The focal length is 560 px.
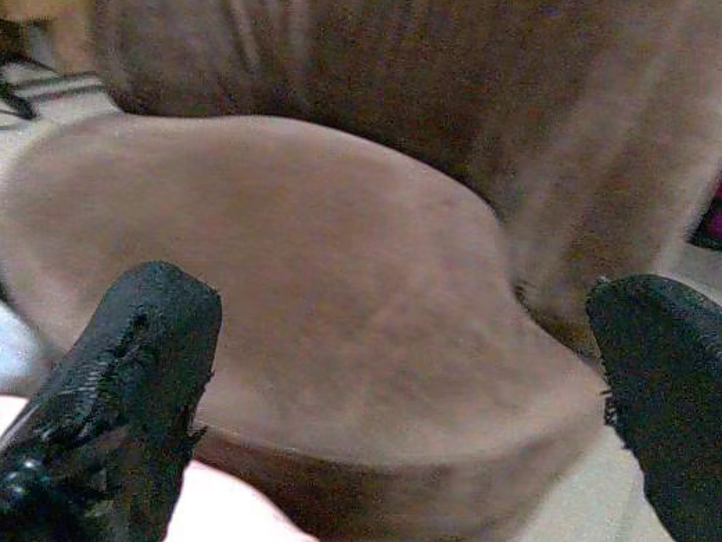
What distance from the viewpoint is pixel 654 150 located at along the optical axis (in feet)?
1.40

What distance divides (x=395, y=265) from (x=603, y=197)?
201 millimetres

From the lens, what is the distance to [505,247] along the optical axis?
0.60 meters

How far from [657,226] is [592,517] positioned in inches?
20.48

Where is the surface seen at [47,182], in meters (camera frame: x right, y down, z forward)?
(-0.352, -0.100, 0.626)

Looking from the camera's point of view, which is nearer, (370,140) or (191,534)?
(191,534)

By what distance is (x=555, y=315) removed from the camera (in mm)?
500

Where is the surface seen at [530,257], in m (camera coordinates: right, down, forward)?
(0.159, -0.013, 0.525)

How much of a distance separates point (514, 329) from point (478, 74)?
1.141 feet

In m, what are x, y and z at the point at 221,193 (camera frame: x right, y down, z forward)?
(-0.151, -0.084, 0.605)

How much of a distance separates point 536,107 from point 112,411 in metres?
0.61

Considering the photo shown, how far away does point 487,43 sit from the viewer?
2.231ft

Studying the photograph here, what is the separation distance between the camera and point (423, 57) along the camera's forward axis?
0.74 metres

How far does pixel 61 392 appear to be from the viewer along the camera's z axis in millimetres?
61

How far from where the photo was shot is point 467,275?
56.8 cm

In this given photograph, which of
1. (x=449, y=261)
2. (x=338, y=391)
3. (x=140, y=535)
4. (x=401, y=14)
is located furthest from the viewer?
(x=401, y=14)

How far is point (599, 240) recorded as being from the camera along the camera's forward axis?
0.45 metres

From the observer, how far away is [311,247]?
1.818 ft

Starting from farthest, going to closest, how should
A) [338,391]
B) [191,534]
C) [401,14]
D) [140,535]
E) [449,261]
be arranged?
[401,14] → [449,261] → [338,391] → [191,534] → [140,535]

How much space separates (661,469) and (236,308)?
0.43 metres

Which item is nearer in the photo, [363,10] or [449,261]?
[449,261]

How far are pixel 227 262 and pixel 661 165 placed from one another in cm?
37.4

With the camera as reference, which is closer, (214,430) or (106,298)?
(106,298)
